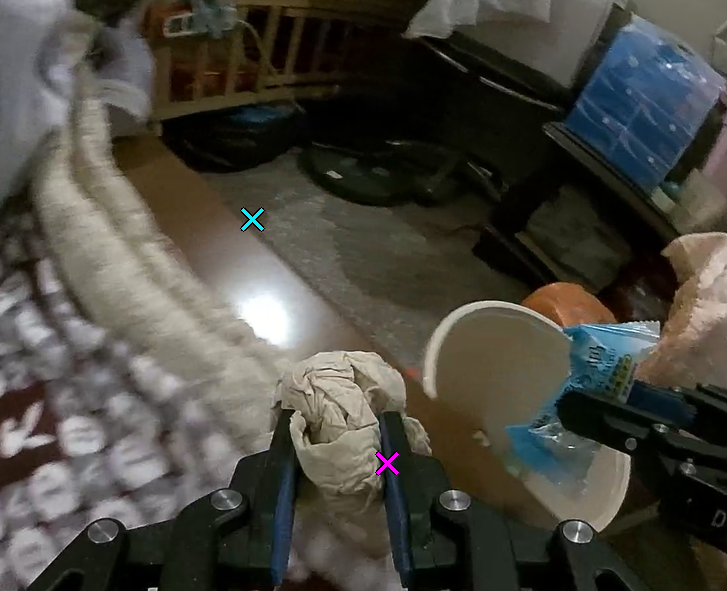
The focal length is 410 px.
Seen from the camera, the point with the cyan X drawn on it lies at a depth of 96.6 cm.
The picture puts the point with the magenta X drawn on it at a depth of 9.3 cm.
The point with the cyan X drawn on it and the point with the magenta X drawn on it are 94.4 cm apart.
